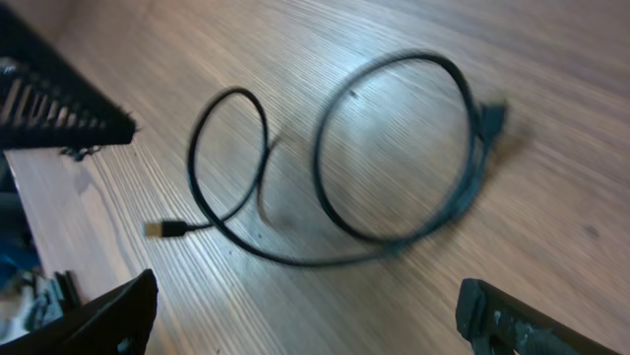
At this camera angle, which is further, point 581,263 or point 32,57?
point 581,263

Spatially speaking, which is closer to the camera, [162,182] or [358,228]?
[358,228]

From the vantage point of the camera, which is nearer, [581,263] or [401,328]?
[581,263]

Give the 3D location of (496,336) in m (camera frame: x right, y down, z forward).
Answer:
(0.047, 0.040, 0.080)

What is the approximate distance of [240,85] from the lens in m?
0.331

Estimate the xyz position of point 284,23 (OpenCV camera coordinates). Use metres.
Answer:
(-0.026, -0.150, 0.312)

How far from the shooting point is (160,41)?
0.420m

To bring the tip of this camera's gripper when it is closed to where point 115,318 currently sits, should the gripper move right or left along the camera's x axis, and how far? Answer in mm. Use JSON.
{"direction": "left", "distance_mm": 46}

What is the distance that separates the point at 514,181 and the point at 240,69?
26.9cm

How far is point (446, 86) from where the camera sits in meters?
0.226

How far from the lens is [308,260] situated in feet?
0.857

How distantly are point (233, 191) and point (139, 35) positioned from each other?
30.6 cm

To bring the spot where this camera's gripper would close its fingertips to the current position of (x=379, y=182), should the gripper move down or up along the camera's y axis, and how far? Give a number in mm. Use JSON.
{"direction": "up", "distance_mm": 30}

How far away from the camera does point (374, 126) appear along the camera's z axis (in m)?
0.249

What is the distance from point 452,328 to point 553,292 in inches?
2.42

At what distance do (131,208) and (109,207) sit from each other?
52mm

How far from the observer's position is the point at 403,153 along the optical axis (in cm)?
23.5

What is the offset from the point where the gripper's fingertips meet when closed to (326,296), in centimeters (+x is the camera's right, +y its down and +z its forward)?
(1.2, 5.9, 15.4)

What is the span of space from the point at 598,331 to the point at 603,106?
0.404 feet

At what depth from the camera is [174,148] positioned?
37.2 cm

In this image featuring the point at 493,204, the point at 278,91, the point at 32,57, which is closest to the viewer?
the point at 32,57

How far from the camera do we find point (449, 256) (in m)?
0.209

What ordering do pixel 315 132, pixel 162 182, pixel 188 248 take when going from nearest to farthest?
pixel 315 132 < pixel 188 248 < pixel 162 182

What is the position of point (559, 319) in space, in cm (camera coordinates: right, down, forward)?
(13.8, 8.0, 17.6)

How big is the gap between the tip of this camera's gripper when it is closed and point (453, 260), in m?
0.147

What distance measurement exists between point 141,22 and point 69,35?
0.777 feet

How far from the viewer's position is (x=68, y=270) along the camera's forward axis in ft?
1.502
